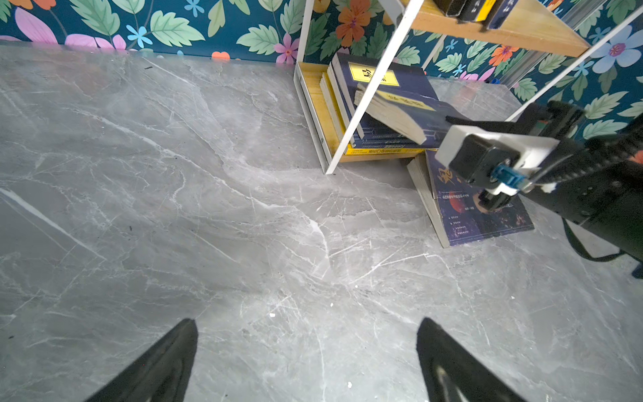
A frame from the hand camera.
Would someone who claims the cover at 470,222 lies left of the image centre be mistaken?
Yes

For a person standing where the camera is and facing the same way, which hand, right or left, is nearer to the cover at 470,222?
Right

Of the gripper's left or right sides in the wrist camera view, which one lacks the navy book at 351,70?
Left

